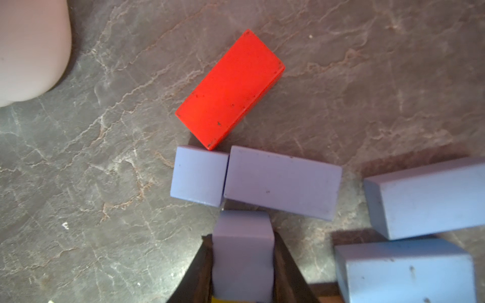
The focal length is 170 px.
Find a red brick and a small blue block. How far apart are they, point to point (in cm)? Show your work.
Red brick: pixel (230, 89), depth ≈ 9.5 cm
Small blue block: pixel (243, 251), depth ≈ 8.0 cm
Difference in the image plane ≈ 7.6 cm
Depth difference = 9.5 − 8.0 = 1.5 cm
Straight-line distance = √(difference in the image plane² + depth difference²) = √(7.6² + 1.5²) = 7.7 cm
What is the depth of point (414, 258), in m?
0.088
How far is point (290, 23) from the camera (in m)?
0.104
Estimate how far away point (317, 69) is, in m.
0.103
